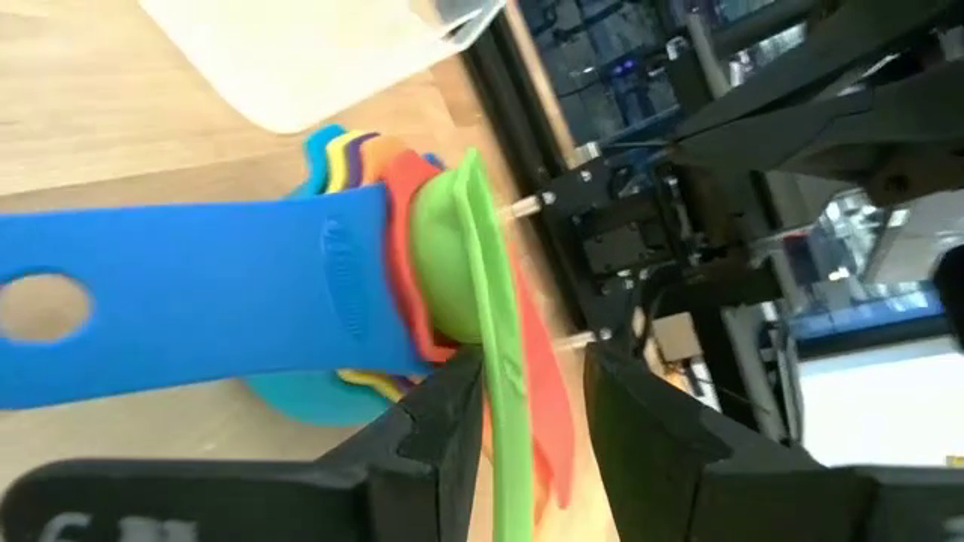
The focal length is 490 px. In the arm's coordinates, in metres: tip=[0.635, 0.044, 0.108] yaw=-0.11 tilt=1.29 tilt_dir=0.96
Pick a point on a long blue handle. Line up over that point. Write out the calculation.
Long blue handle: at (238, 291)
Where the gripper would land: (337, 414)
Error right in the image ≈ -0.050 m
Error up in the image ≈ 0.001 m
Image right, in the arm's axes = (cos(yaw), sin(yaw)) = (cos(-0.11), sin(-0.11)) = (0.994, -0.110)
Image up, in the arm's axes = (-sin(yaw), cos(yaw)) = (0.110, 0.994)
Move = error right × image right + error up × image up = -0.050 × (0.994, -0.110) + 0.001 × (0.110, 0.994) = (-0.050, 0.006) m
Goal = tip + move = (0.635, 0.044) + (-0.050, 0.006) = (0.585, 0.050) m
Distance to move = √((-0.050)² + 0.006²) = 0.050 m
Lined up already (within 0.02 m)? 0.050 ≥ 0.02, so no
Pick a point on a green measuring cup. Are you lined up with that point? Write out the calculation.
Green measuring cup: at (460, 256)
Where the gripper would land: (337, 414)
Error right in the image ≈ -0.016 m (as if seen from straight overhead; perspective puts the point's pixel right of the landing spot)
Error up in the image ≈ 0.024 m
Image right, in the arm's axes = (cos(yaw), sin(yaw)) = (cos(-0.11), sin(-0.11)) = (0.994, -0.110)
Image up, in the arm's axes = (-sin(yaw), cos(yaw)) = (0.110, 0.994)
Move = error right × image right + error up × image up = -0.016 × (0.994, -0.110) + 0.024 × (0.110, 0.994) = (-0.013, 0.026) m
Goal = tip + move = (0.635, 0.044) + (-0.013, 0.026) = (0.622, 0.070) m
Distance to move = √((-0.013)² + 0.026²) = 0.029 m
Lined up (within 0.02 m)? 0.029 ≥ 0.02, so no
